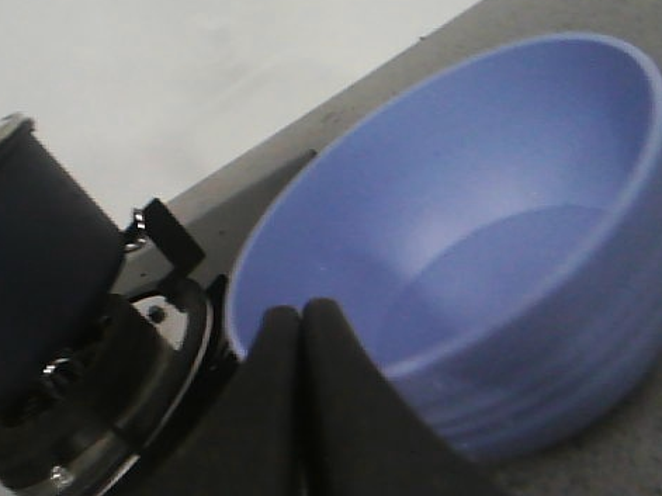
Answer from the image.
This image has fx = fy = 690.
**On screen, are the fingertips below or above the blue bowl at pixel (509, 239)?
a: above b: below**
b: below

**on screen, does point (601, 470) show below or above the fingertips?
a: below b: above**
a: below

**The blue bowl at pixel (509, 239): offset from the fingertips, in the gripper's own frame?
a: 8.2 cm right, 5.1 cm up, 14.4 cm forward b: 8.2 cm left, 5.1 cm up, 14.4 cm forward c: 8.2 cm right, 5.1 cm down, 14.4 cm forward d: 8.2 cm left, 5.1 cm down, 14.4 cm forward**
c: 8.2 cm right, 5.1 cm down, 14.4 cm forward

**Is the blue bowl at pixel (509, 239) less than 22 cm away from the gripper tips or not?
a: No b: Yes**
b: Yes

